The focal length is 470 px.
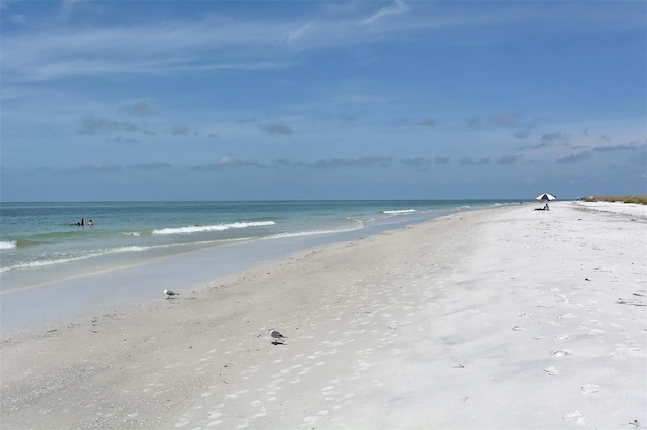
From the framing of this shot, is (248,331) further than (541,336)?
Yes

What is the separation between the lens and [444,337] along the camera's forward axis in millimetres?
6750

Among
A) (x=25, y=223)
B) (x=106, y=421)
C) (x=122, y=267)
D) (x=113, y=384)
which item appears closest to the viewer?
(x=106, y=421)

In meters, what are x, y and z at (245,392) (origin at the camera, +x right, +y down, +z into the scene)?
(-0.97, 2.21, 5.85)

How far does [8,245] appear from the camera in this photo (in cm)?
2638

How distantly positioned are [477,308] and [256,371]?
152 inches

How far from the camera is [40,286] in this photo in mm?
13867

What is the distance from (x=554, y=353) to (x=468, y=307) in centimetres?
293

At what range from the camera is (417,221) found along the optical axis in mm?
47188

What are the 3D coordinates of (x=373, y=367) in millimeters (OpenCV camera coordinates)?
(638, 1952, 6000)

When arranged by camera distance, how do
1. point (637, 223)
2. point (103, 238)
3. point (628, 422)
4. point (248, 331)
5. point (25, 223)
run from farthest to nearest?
1. point (25, 223)
2. point (103, 238)
3. point (637, 223)
4. point (248, 331)
5. point (628, 422)

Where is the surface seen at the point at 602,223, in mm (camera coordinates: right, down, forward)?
(13472, 416, 22766)

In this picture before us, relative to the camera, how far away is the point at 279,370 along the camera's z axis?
21.2 ft

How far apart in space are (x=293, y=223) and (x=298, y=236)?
1823 cm

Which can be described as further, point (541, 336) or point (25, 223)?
point (25, 223)

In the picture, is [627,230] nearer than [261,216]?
Yes

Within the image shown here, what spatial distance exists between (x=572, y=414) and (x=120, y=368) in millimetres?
6040

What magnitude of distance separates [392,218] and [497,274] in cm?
4731

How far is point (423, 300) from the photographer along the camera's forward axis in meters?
9.52

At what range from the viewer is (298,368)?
21.1 ft

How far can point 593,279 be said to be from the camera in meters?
8.82

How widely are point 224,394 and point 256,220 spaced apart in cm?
5080

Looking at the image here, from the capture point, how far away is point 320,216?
220 ft
